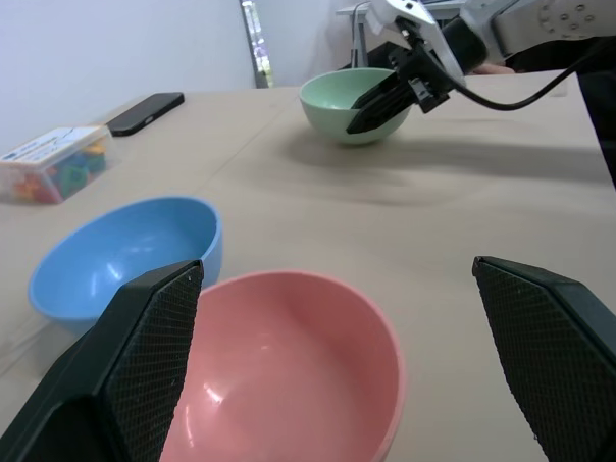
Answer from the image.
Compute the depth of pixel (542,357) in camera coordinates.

0.074 m

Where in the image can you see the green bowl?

(332,98)

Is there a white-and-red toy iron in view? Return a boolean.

False

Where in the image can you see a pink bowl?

(283,378)

